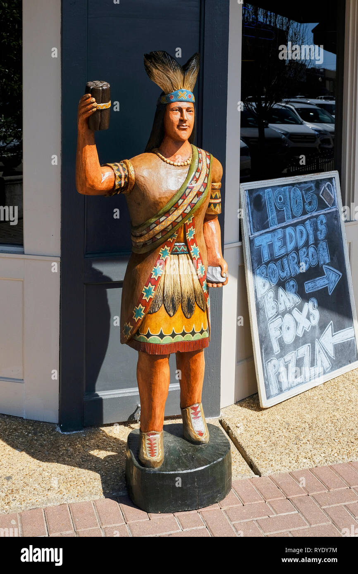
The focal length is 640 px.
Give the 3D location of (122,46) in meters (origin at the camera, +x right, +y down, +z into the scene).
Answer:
(-0.36, -1.52, 4.01)

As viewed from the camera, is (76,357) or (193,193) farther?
(76,357)

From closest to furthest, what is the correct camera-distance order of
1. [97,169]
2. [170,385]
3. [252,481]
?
[97,169], [252,481], [170,385]

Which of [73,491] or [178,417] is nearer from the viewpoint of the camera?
[73,491]

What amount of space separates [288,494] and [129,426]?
1281 millimetres

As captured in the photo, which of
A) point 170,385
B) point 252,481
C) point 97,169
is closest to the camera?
point 97,169

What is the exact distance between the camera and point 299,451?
4.12 m

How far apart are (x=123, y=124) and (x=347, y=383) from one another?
2.75 m

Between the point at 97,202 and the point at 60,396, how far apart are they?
1.34 meters

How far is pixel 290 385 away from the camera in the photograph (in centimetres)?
490

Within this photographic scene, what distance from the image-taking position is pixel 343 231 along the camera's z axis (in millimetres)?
5391

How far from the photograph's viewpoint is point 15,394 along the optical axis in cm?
450

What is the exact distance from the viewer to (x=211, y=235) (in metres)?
3.61

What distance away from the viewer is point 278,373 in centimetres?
481

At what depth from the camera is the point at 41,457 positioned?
13.1 feet

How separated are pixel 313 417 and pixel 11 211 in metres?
2.60

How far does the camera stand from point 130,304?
338 cm

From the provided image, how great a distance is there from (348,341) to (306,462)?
5.46 ft

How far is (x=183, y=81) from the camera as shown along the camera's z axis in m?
3.26

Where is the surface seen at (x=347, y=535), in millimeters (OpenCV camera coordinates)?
(863, 1277, 3260)

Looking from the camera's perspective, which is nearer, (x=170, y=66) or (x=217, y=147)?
(x=170, y=66)

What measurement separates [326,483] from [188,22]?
300 cm

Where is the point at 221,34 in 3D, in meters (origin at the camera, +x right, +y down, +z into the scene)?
(0.28, -1.65, 4.15)
